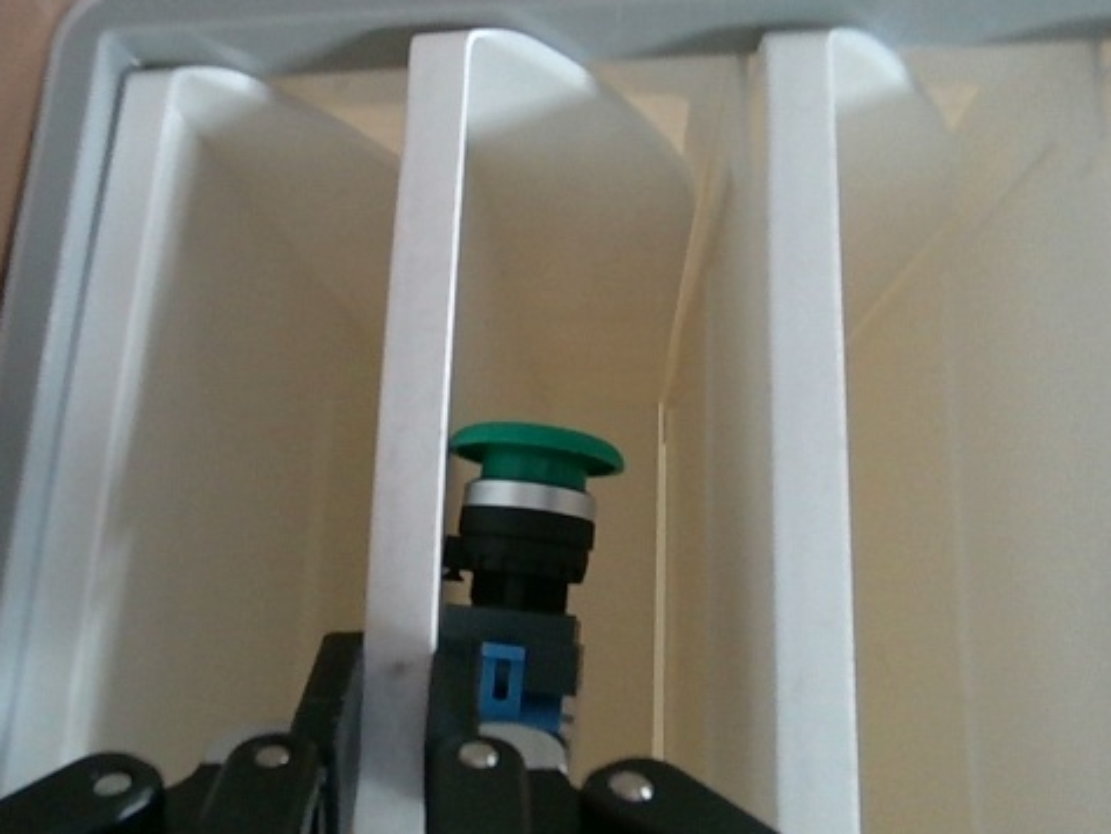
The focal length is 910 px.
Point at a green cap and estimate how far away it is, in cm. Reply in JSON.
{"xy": [521, 453], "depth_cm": 19.4}
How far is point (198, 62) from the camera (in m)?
0.196
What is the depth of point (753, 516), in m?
0.158
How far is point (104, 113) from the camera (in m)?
0.191
